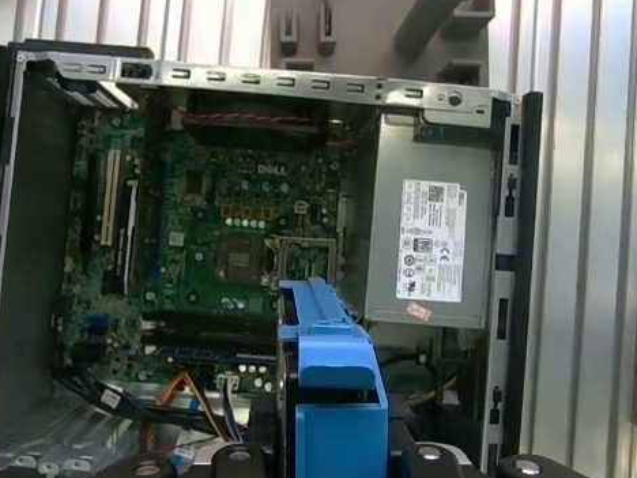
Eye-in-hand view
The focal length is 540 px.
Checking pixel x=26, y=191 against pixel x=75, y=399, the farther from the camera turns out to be pixel x=75, y=399.
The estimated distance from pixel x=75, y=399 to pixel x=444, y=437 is 32 cm.
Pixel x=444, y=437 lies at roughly 46 cm from the camera.
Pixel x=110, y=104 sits 46 cm from the camera.
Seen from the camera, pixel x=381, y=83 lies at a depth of 34 cm.
